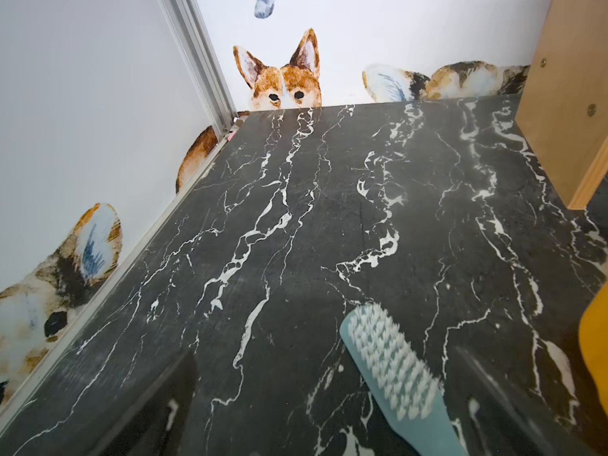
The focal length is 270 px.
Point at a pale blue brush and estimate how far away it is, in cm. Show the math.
Position in the image: (406, 391)
Edge pixels: (376, 402), (428, 371)
Apparent size = sqrt((428 - 376)^2 + (402 - 371)^2) = 61 px
Actual size ≈ 3.4 cm
Distance = focal length * actual size / apparent size = 270 * 3.4 / 61 = 15.0 cm
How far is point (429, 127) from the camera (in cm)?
35.8
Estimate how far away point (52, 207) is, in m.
0.26
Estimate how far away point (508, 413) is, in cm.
6.5
